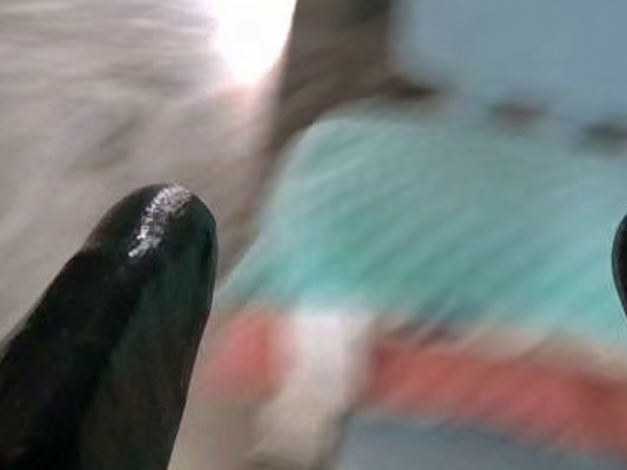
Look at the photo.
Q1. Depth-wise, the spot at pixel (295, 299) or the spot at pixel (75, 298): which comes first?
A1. spot at pixel (75, 298)

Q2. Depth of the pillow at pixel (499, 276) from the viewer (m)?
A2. 0.469

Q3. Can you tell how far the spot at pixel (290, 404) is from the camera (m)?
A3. 0.473

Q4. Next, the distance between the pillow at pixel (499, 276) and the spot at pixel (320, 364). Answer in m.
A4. 0.138

